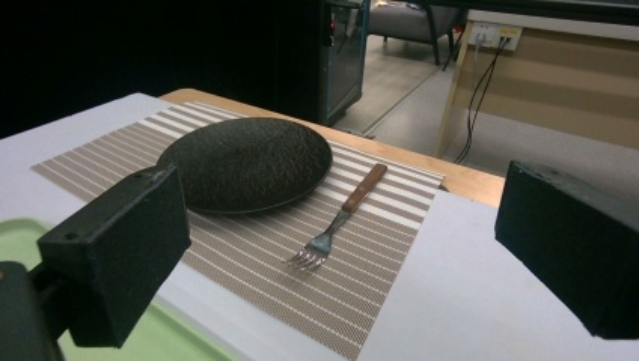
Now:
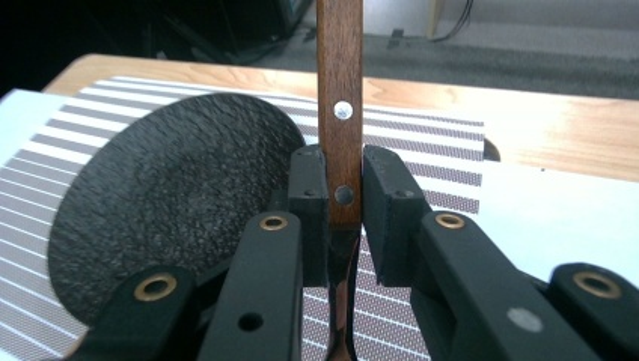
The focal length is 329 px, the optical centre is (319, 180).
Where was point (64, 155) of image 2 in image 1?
[164, 131]
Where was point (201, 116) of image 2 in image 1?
[266, 129]
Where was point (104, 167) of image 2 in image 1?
[198, 138]
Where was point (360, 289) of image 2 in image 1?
[346, 229]
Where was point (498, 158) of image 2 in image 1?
[447, 191]
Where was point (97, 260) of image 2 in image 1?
[183, 180]
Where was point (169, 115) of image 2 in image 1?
[244, 123]
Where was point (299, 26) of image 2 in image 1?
hidden
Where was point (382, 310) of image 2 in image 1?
[357, 241]
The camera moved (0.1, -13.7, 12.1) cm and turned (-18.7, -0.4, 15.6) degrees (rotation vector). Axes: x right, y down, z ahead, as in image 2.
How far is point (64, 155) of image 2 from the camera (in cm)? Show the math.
In image 1: (164, 131)
Lens distortion: small
Without the rotation = (164, 131) rotated by (18.7, 0.4, -15.6) degrees = (130, 63)
Disparity in y = 63 - 155 = -92 px
Pixels from centre = 63 - 180 = -117 px
Depth = (focal length * move down - pixels from centre * move ahead) / disparity = (329 * (-13.7) - (-117) * 12.1) / (-92) = (-4507.3 - (-1415.7)) / (-92) = -3091.6 / (-92) = 33.6 cm
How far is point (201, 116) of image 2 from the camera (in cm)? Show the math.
In image 1: (266, 129)
Lens distortion: small
Without the rotation = (266, 129) rotated by (18.7, 0.4, -15.6) degrees = (234, 29)
Disparity in y = 29 - 116 = -87 px
Pixels from centre = 29 - 180 = -151 px
Depth = (focal length * move down - pixels from centre * move ahead) / disparity = (329 * (-13.7) - (-151) * 12.1) / (-87) = (-4507.3 - (-1827.1)) / (-87) = -2680.2 / (-87) = 30.8 cm
